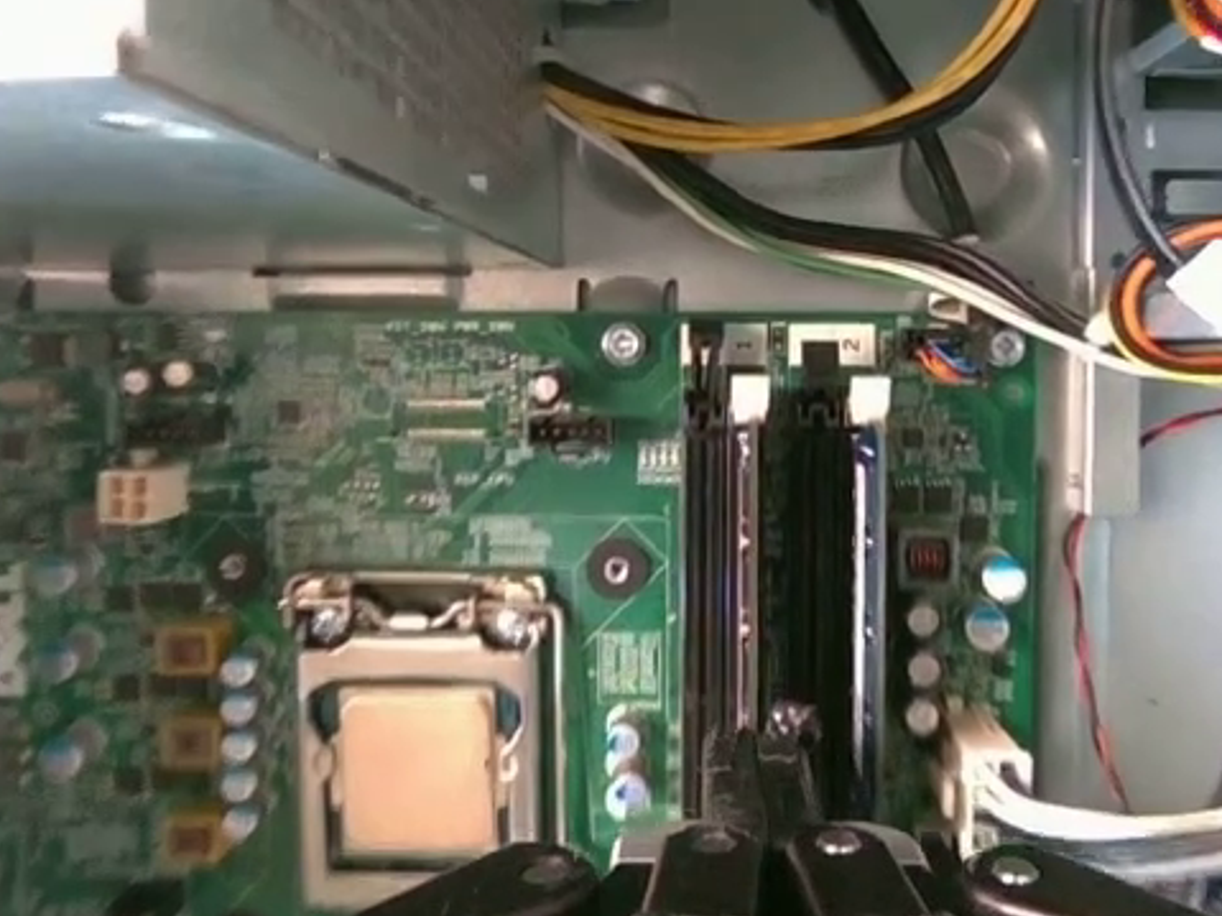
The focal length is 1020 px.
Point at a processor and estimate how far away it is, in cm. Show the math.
Pixel: (419, 759)
Opposite edges: (414, 685), (414, 861)
Apparent span = 861 - 685 = 176 px
True span ≈ 3.5 cm
Depth = focal length * true span / apparent span = 1020 * 3.5 / 176 = 20.3 cm
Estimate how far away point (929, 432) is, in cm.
19.4
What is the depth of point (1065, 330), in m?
0.181
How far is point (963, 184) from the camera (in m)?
0.202
